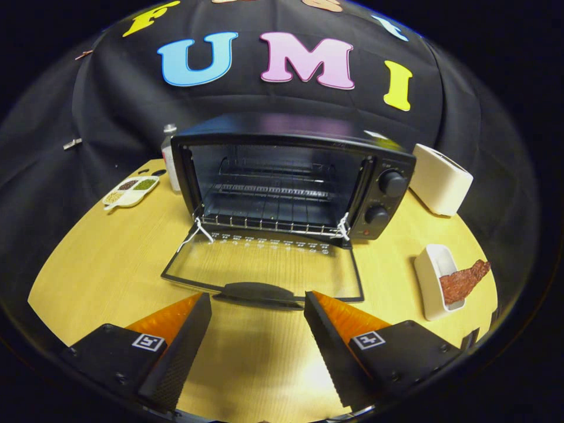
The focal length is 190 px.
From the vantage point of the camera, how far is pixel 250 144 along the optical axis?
0.204 m

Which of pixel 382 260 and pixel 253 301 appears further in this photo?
pixel 382 260

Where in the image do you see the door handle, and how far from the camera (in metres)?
(259, 292), 0.217 metres

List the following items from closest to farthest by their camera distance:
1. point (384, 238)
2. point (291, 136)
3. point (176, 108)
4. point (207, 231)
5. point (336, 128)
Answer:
point (291, 136)
point (336, 128)
point (207, 231)
point (384, 238)
point (176, 108)

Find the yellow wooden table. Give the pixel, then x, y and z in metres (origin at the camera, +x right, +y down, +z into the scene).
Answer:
[110,276], at (-0.281, 0.123, 0.206)

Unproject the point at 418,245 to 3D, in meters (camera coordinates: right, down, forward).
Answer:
(0.290, 0.075, 0.324)

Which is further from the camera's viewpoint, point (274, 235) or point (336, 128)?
point (274, 235)

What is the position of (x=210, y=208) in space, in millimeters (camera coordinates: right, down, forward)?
(-121, -6, 309)

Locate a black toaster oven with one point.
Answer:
(285, 177)

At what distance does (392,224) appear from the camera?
38.1cm

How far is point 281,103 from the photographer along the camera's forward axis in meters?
0.614

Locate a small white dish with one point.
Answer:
[436, 281]

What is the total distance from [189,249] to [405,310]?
1.181ft

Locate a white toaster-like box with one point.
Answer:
(440, 179)

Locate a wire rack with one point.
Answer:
[274, 202]

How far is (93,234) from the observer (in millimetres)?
283

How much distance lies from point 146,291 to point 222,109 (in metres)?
0.700

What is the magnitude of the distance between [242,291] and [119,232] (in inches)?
11.95

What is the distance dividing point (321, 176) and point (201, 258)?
1.016ft

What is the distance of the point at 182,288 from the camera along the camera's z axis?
0.216 m

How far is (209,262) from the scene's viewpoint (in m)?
0.263

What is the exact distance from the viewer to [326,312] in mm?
107

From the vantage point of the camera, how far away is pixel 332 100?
24.09 inches
